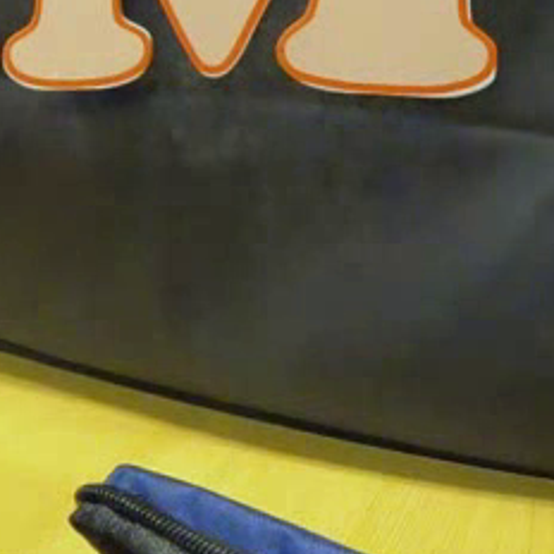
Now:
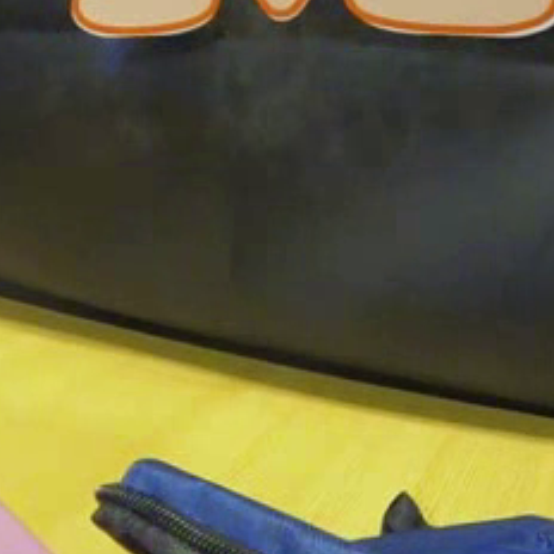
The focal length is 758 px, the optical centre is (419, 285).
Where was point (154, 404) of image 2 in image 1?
[92, 450]
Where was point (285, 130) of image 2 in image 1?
[218, 183]
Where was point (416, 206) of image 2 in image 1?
[348, 262]
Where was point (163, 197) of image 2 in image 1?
[98, 245]
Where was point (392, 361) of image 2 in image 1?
[326, 412]
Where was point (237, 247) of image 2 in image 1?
[171, 297]
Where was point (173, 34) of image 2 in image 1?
[102, 88]
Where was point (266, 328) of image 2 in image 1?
[201, 377]
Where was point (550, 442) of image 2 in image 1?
[482, 494]
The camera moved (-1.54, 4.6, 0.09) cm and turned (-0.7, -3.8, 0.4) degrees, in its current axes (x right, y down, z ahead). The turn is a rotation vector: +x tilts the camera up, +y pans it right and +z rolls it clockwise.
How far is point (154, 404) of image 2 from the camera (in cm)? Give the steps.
Match in image 1: (92, 450)
Lens distortion: too large to triangulate
Depth by eye ≈ 63.5 cm
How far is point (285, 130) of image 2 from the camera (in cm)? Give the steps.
Match in image 1: (218, 183)
Lens distortion: too large to triangulate
Depth by eye ≈ 62.7 cm
